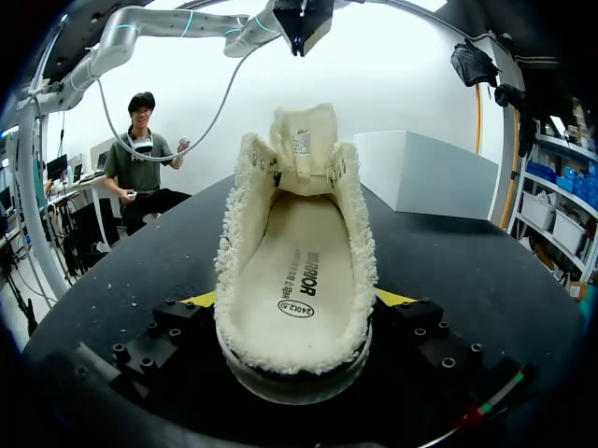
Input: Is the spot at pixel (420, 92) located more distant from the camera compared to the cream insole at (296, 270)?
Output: Yep
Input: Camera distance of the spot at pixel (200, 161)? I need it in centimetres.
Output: 148.5 centimetres
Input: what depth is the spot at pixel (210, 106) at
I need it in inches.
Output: 51.3 inches
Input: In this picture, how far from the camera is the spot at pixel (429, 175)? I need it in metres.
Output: 0.286 metres
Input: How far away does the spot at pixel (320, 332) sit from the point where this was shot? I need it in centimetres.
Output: 7.3 centimetres
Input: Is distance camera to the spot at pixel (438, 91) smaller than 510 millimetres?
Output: Nope
